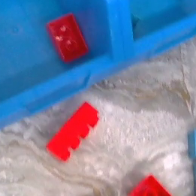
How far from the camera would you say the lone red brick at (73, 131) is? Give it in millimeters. 299 millimeters
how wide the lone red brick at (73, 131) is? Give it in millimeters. 24 millimeters
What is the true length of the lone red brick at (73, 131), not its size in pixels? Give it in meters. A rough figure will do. 0.06 meters
